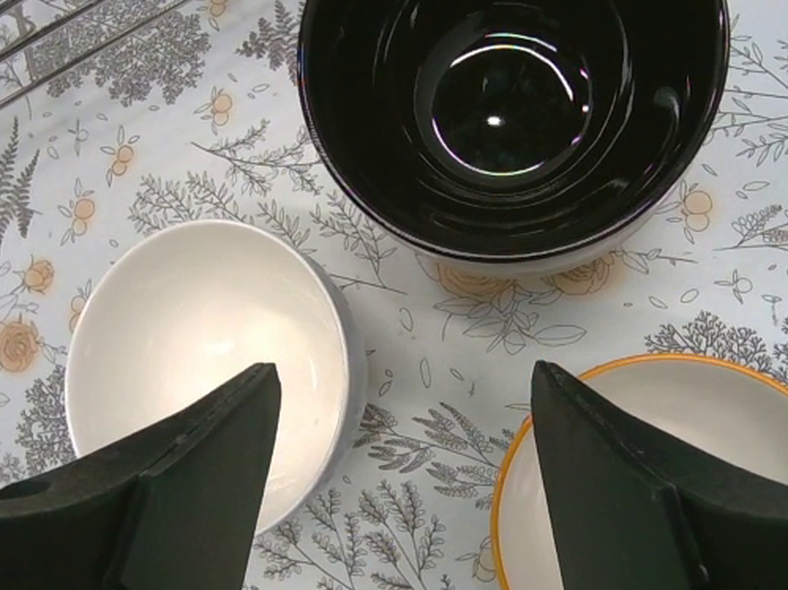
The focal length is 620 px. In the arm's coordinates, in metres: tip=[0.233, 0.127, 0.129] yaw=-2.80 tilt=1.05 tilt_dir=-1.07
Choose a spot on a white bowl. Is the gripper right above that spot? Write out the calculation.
White bowl: pixel (210, 298)
Where the gripper would land: (483, 385)
Gap right in the image ≈ -0.113 m
Gap up in the image ≈ 0.037 m
Image right, in the arm's axes = (cos(yaw), sin(yaw)) = (cos(-2.80), sin(-2.80)) = (-0.942, -0.335)
Image up, in the arm's axes = (-sin(yaw), cos(yaw)) = (0.335, -0.942)
Move = gap right × image right + gap up × image up = -0.113 × (-0.942, -0.335) + 0.037 × (0.335, -0.942) = (0.119, 0.003) m
New position = tip + move = (0.233, 0.127) + (0.119, 0.003) = (0.352, 0.130) m
Length of the move = √(0.119² + 0.003²) = 0.119 m
Lined up (within 0.02 m)? 0.119 ≥ 0.02, so no
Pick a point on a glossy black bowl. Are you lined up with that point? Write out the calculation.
Glossy black bowl: pixel (512, 70)
Where the gripper would land: (483, 385)
Gap right in the image ≈ 0.022 m
Gap up in the image ≈ 0.101 m
Image right, in the arm's axes = (cos(yaw), sin(yaw)) = (cos(-2.80), sin(-2.80)) = (-0.942, -0.335)
Image up, in the arm's axes = (-sin(yaw), cos(yaw)) = (0.335, -0.942)
Move = gap right × image right + gap up × image up = 0.022 × (-0.942, -0.335) + 0.101 × (0.335, -0.942) = (0.013, -0.103) m
New position = tip + move = (0.233, 0.127) + (0.013, -0.103) = (0.246, 0.024) m
Length of the move = √(0.013² + (-0.103)²) = 0.104 m
Lined up (within 0.02 m)? 0.104 ≥ 0.02, so no
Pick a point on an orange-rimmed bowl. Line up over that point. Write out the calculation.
Orange-rimmed bowl: pixel (730, 409)
Where the gripper would land: (483, 385)
Gap right in the image ≈ 0.086 m
Gap up in the image ≈ -0.009 m
Image right, in the arm's axes = (cos(yaw), sin(yaw)) = (cos(-2.80), sin(-2.80)) = (-0.942, -0.335)
Image up, in the arm's axes = (-sin(yaw), cos(yaw)) = (0.335, -0.942)
Move = gap right × image right + gap up × image up = 0.086 × (-0.942, -0.335) + (-0.009) × (0.335, -0.942) = (-0.084, -0.020) m
New position = tip + move = (0.233, 0.127) + (-0.084, -0.020) = (0.149, 0.107) m
Length of the move = √((-0.084)² + (-0.020)²) = 0.086 m
Lined up before the move (within 0.02 m)? 0.086 ≥ 0.02, so no
